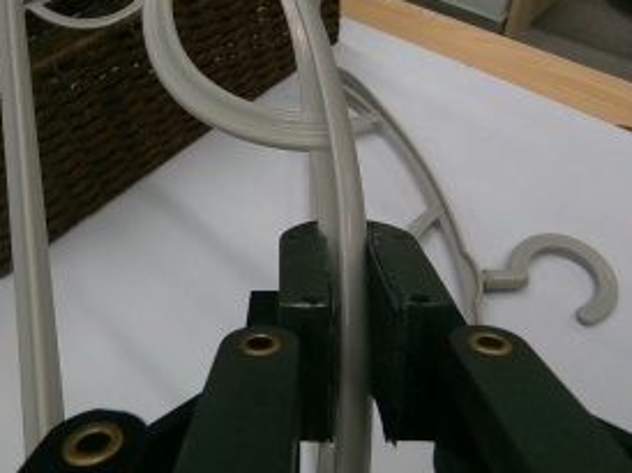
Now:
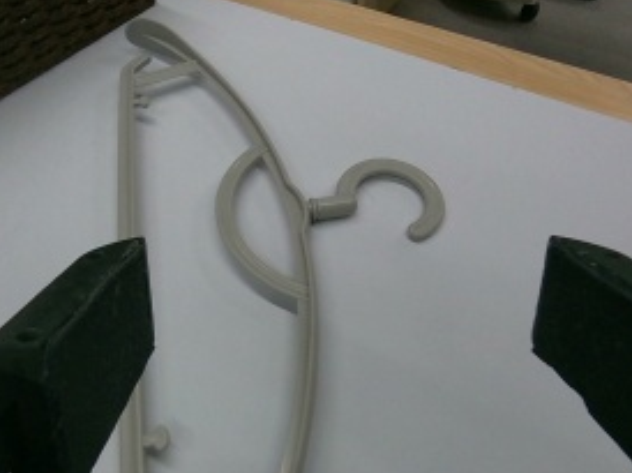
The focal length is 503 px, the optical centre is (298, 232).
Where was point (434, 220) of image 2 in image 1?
[606, 306]
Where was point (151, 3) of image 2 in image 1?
[334, 40]
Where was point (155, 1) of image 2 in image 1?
[338, 39]
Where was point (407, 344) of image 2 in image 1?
hidden
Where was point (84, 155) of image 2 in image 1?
[277, 196]
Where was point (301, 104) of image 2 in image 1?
[475, 163]
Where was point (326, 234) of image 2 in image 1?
[497, 304]
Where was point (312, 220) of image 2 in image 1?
[485, 289]
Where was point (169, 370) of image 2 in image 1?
hidden
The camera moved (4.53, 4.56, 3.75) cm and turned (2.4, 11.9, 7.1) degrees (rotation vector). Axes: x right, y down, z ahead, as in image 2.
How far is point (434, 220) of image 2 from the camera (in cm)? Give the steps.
In image 1: (606, 306)
Lens distortion: small
Without the rotation = (606, 306) rotated by (-2.4, -11.9, -7.1) degrees = (485, 290)
Shift in y = 290 - 220 = 70 px
Pixels from centre = 290 - 232 = 58 px
Depth = (focal length * move down - pixels from centre * move ahead) / shift = (503 * 4.56 - 58 * 3.75) / 70 = (2293.68 - 217.5) / 70 = 2076.18 / 70 = 29.7 cm
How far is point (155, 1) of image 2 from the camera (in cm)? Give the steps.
In image 1: (338, 39)
Lens distortion: small
Without the rotation = (338, 39) rotated by (-2.4, -11.9, -7.1) degrees = (211, 64)
Shift in y = 64 - 1 = 63 px
Pixels from centre = 64 - 232 = -168 px
Depth = (focal length * move down - pixels from centre * move ahead) / shift = (503 * 4.56 - (-168) * 3.75) / 63 = (2293.68 - (-630)) / 63 = 2923.68 / 63 = 46.4 cm
